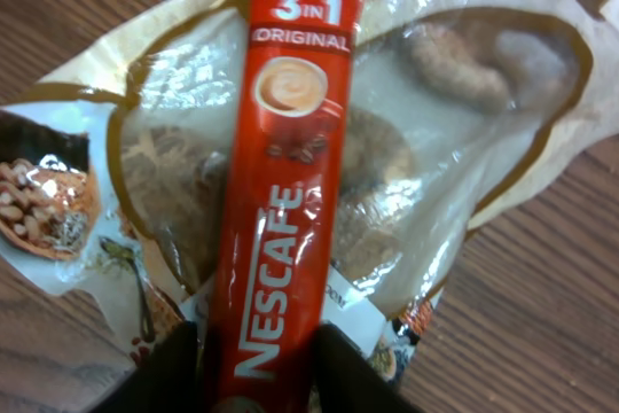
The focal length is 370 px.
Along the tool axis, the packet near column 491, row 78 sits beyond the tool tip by 45 mm.
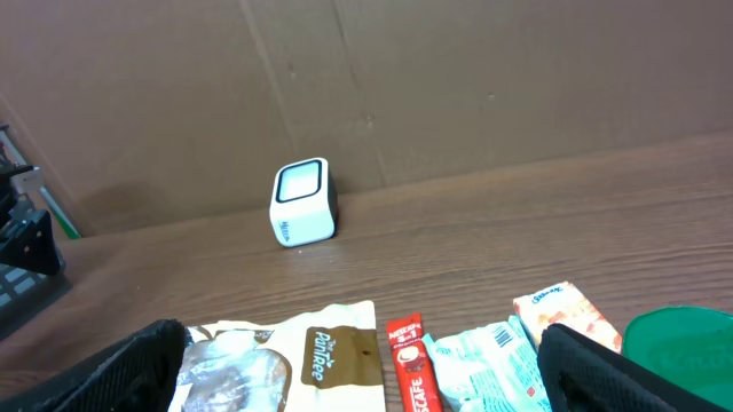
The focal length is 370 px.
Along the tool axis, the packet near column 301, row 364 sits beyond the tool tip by 152 mm.
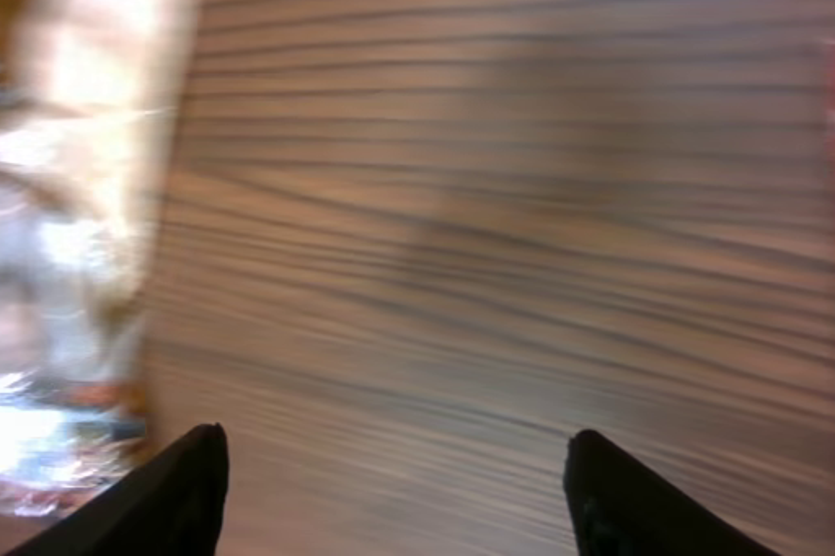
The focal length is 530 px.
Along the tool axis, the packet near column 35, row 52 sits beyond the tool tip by 115 mm.
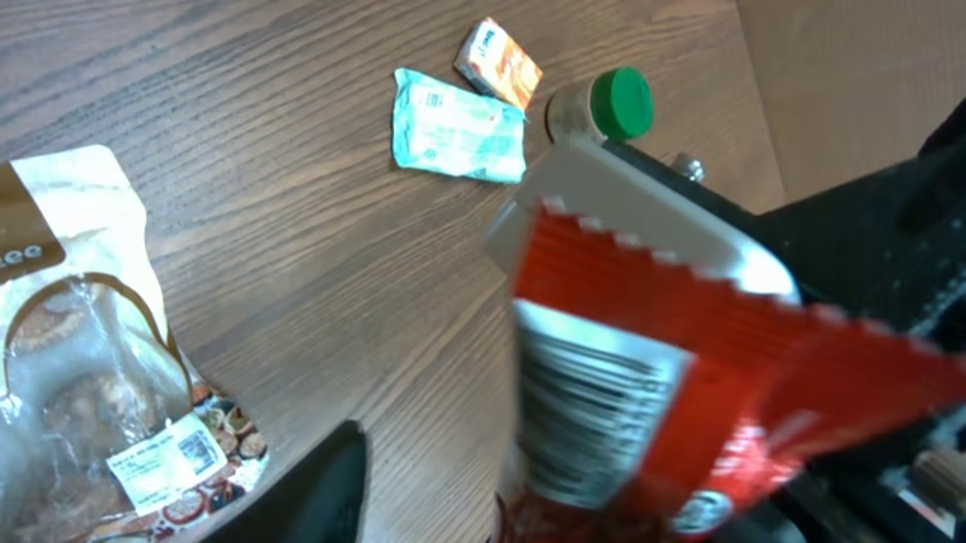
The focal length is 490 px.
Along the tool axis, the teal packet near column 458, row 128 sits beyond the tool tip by 350 mm.
